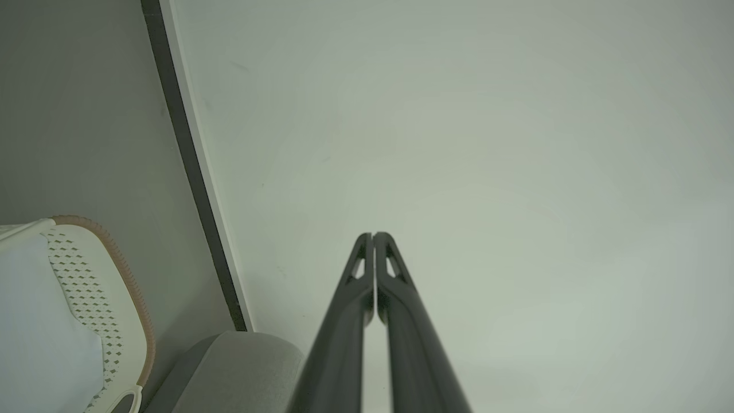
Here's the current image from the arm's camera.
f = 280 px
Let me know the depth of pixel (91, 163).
about 462 millimetres

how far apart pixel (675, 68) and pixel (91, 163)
about 1177 millimetres

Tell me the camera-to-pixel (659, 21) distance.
about 528 millimetres

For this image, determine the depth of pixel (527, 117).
about 632 millimetres

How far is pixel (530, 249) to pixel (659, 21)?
about 574 millimetres

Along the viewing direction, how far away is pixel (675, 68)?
about 564 millimetres

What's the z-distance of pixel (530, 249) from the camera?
about 784 millimetres

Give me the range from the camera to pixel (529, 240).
about 771 millimetres

